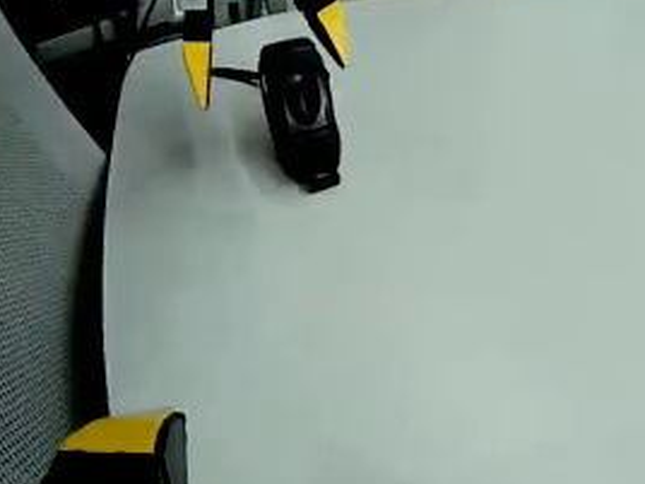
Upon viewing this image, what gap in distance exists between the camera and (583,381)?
0.704 feet

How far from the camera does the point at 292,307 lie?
282 mm

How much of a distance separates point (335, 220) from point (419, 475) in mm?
176

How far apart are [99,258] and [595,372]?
0.339 metres

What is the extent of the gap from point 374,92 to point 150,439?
0.411 meters

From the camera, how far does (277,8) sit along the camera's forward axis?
3.624 ft

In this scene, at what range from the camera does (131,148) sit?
44.3 centimetres

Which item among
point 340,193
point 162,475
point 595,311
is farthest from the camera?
point 340,193

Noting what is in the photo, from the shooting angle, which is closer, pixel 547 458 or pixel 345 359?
pixel 547 458

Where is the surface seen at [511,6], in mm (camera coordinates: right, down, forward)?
(258, -340, 638)

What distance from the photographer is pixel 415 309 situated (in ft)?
0.875

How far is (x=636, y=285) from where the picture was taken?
0.818ft

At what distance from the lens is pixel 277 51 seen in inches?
13.77

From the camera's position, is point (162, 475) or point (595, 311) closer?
point (162, 475)

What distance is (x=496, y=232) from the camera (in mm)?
300

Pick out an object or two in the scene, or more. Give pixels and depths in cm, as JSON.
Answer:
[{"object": "tape measure", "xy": [302, 116], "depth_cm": 34.3}]

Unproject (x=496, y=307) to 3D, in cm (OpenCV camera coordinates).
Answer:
(9.1, 3.6, 25.9)

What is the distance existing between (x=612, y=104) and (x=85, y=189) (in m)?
0.477
